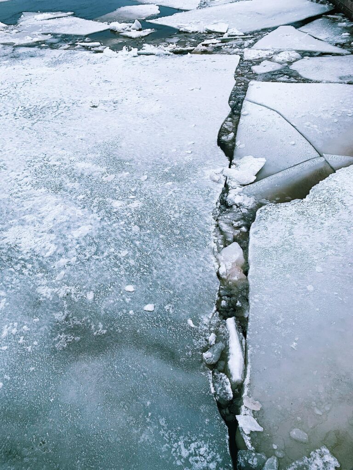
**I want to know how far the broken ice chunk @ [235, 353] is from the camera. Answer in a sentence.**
The broken ice chunk @ [235, 353] appears at a camera distance of 13.1 feet.

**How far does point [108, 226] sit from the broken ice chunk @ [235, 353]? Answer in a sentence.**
The distance of the broken ice chunk @ [235, 353] from point [108, 226] is about 7.7 feet.

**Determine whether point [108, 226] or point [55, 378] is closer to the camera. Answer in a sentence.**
Between point [108, 226] and point [55, 378], the one that comes first in depth is point [55, 378].

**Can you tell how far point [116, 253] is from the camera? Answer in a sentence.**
Point [116, 253] lies at roughly 16.0 feet from the camera.

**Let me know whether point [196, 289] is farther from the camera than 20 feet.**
No

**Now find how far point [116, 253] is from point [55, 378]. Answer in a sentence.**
Point [116, 253] lies at a distance from point [55, 378] of about 5.3 feet.

